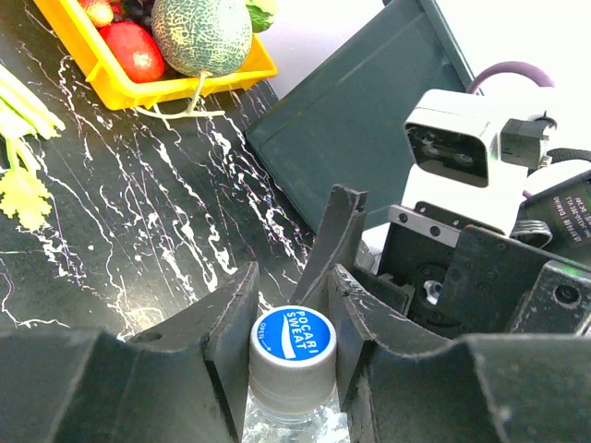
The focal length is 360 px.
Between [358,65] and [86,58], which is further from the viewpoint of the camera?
[358,65]

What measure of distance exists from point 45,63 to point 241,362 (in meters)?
0.444

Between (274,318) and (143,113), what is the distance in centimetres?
44.0

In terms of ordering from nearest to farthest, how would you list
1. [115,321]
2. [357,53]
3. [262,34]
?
[115,321], [357,53], [262,34]

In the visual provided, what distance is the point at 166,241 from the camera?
0.426 m

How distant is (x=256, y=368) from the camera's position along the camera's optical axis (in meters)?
0.113

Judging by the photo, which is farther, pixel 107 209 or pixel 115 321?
pixel 107 209

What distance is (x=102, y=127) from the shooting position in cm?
41.7

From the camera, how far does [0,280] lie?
289 mm

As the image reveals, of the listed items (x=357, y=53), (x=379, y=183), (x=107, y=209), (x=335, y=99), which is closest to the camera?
(x=107, y=209)

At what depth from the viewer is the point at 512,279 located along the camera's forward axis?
16.4 cm

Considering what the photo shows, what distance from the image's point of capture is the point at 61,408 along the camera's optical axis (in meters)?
0.033

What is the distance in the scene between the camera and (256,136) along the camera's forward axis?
614 millimetres

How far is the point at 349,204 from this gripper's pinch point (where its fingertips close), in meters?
0.073

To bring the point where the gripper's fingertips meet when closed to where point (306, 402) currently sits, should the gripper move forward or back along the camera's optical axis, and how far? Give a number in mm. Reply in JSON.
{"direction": "back", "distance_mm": 39}

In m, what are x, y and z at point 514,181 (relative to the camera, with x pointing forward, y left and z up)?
(0.171, -0.104, 0.021)

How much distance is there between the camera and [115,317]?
1.140ft

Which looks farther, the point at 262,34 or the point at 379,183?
the point at 262,34

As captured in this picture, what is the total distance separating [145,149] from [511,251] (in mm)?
426

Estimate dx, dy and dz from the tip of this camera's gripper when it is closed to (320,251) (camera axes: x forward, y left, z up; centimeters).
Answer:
(6.2, -1.6, 0.4)

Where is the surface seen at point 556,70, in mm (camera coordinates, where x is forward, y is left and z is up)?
(649, -473, 282)

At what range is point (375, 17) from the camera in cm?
45.6

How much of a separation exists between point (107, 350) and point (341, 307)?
0.074 meters

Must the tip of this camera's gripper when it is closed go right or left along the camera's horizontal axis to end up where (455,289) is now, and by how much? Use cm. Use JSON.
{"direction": "right", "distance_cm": 8.2}

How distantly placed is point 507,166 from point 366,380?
145 millimetres

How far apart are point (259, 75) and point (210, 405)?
63.4cm

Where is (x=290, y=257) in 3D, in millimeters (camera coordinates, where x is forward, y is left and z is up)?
(600, 11, -55)
